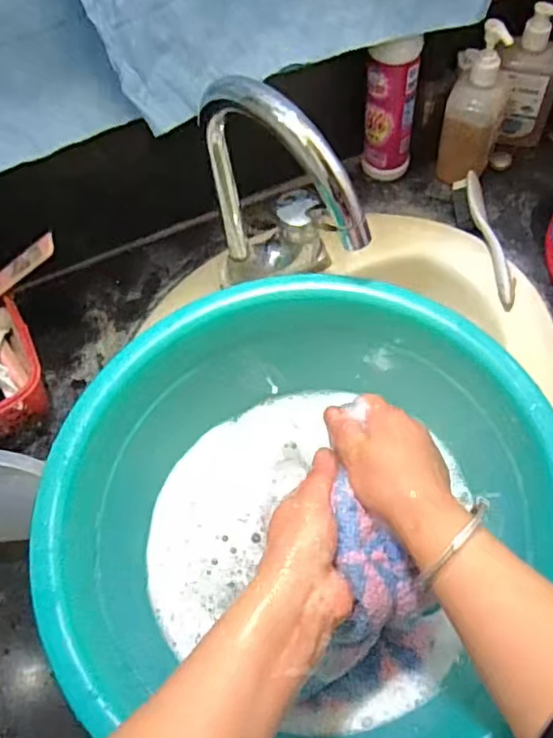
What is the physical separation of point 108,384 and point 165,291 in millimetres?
303

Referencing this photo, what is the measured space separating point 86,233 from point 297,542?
0.565 meters

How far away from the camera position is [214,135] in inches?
20.66

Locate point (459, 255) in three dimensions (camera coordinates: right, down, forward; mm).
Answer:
(227, -139, 720)

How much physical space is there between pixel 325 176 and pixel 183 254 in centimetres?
36.2

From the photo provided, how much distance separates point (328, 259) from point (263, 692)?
0.528 meters

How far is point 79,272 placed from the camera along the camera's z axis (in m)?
0.757

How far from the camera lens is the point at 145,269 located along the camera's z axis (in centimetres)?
75.5

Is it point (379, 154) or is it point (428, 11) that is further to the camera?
point (379, 154)

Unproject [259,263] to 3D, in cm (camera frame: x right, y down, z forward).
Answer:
(-1.7, -11.6, 67.0)

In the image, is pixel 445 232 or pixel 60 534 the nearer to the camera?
pixel 60 534

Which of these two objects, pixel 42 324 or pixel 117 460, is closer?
pixel 117 460

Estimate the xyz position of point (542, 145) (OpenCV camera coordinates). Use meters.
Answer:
(0.382, -0.316, 0.841)

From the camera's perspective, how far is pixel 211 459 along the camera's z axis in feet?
1.796

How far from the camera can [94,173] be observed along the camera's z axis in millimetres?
750

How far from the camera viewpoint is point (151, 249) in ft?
2.534

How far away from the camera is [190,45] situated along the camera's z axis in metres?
0.591

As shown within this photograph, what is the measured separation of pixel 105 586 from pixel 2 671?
19.5cm

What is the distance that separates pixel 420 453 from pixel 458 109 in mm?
532

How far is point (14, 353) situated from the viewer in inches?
25.57

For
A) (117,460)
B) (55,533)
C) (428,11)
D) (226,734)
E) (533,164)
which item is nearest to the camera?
(226,734)

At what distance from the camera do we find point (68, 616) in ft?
1.269

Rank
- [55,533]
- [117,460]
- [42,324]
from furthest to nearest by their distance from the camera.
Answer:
[42,324]
[117,460]
[55,533]
